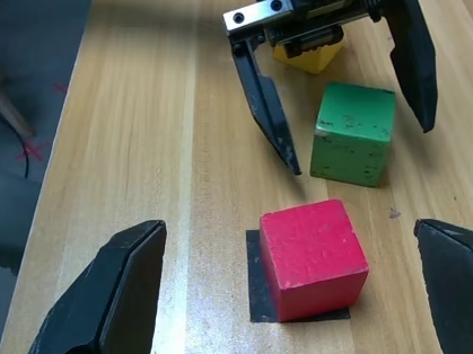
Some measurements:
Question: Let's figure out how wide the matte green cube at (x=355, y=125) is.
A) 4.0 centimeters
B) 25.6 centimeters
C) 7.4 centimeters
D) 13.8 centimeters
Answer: A) 4.0 centimeters

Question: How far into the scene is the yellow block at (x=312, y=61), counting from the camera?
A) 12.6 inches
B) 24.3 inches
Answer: A) 12.6 inches

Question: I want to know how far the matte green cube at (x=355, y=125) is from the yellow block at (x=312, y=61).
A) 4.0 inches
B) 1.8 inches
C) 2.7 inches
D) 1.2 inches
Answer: A) 4.0 inches

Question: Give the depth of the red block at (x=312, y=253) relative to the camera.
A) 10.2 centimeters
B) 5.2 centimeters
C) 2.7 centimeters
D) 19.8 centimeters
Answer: D) 19.8 centimeters

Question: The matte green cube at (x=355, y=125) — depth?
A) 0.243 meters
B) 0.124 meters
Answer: A) 0.243 meters

